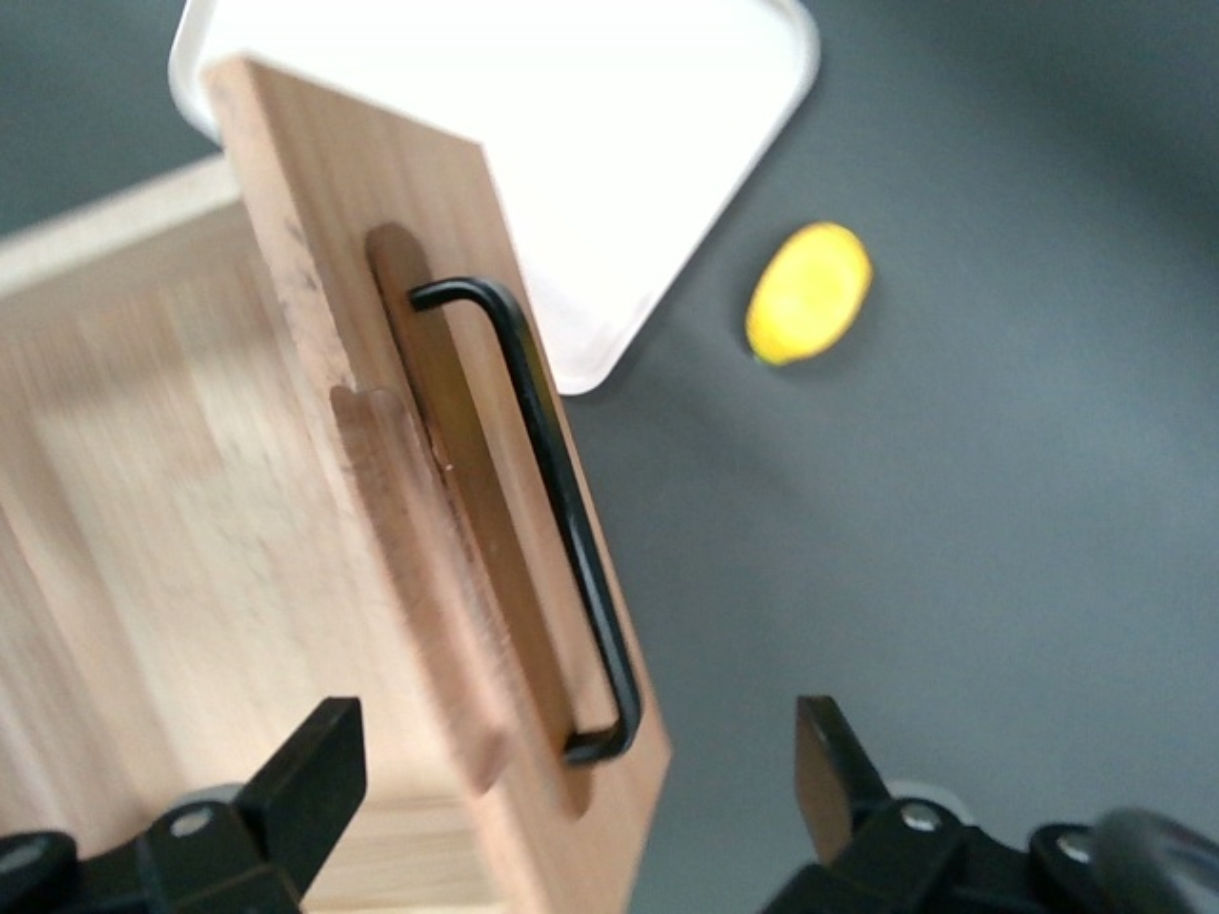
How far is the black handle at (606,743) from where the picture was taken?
about 24.7 cm
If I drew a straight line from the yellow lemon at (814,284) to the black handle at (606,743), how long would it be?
about 27.3 cm
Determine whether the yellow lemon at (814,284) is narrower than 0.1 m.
yes
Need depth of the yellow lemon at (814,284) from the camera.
about 40.5 cm
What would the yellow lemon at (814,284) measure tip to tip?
about 8.3 cm
